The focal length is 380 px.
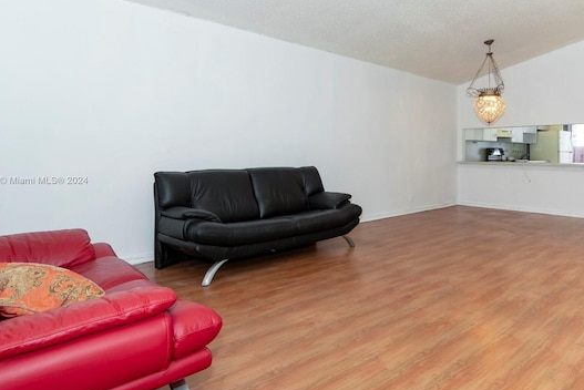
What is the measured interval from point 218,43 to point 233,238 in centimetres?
233

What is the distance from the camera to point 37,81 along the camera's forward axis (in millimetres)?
3230

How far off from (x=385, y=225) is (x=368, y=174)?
2.83ft

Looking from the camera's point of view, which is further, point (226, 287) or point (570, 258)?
point (570, 258)

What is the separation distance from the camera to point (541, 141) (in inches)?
271

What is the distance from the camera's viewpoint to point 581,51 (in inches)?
239

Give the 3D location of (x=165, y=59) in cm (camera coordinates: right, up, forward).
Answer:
(-128, 138, 389)

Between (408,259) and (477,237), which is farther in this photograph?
(477,237)

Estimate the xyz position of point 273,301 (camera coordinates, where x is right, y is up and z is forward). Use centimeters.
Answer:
(-13, -77, 281)

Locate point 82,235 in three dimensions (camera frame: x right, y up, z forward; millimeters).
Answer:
(-1324, -253, 2474)

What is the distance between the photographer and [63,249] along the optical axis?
2.31 metres

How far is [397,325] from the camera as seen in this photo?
241cm

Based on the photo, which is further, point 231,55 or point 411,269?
point 231,55

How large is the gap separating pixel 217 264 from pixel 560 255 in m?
3.47

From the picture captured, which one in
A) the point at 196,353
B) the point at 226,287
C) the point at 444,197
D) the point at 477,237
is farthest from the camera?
the point at 444,197

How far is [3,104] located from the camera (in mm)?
3101

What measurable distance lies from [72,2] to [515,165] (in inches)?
283

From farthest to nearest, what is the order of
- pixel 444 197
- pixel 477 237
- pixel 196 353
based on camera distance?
1. pixel 444 197
2. pixel 477 237
3. pixel 196 353

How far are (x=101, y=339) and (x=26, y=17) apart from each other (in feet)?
10.2

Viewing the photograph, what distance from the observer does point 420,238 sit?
481 centimetres

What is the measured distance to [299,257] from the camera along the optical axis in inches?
157

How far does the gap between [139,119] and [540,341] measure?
12.0ft

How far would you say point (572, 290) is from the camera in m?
2.93
